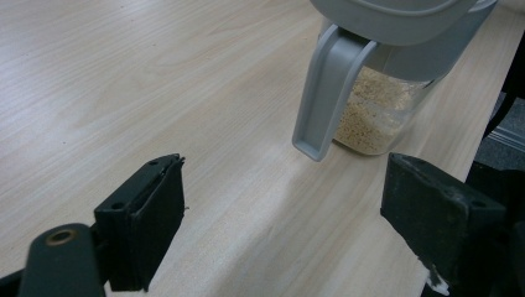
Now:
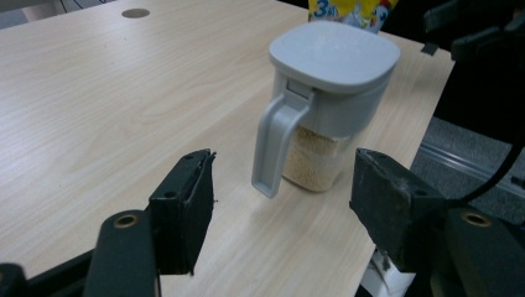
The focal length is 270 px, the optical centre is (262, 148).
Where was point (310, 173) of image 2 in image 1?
[365, 132]
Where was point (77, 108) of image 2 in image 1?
[83, 56]
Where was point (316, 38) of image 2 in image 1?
out of view
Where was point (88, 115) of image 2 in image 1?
[96, 64]
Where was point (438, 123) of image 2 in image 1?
hidden
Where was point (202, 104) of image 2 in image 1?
[226, 52]
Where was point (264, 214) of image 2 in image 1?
[305, 181]
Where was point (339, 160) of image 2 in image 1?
[407, 114]
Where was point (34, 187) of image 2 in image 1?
[35, 144]
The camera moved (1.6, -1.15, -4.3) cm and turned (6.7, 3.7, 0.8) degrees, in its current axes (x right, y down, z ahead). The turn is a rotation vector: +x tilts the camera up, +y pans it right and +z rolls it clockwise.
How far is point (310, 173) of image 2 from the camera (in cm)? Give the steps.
Match in image 1: (365, 132)
Lens distortion: small
Without the rotation = (365, 132) rotated by (-6.7, -3.7, -0.8) degrees = (345, 162)
Parallax in x = 345 − 310 = 35 px
Pixels from centre = 345 − 262 = 83 px
Depth = (focal length × move right − pixels from centre × move ahead) / parallax = (270 × 1.6 − 83 × (-4.3)) / 35 = (432 − (-356.9)) / 35 = 788.9 / 35 = 22.5 cm
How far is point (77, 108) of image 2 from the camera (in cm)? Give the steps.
Match in image 1: (83, 56)
Lens distortion: small
Without the rotation = (83, 56) rotated by (-6.7, -3.7, -0.8) degrees = (62, 89)
Parallax in y = 89 − 108 = -19 px
Pixels from centre = 89 − 148 = -59 px
Depth = (focal length × move down − pixels from centre × move ahead) / parallax = (270 × (-1.15) − (-59) × (-4.3)) / (-19) = (-310.5 − 253.7) / (-19) = -564.2 / (-19) = 29.7 cm
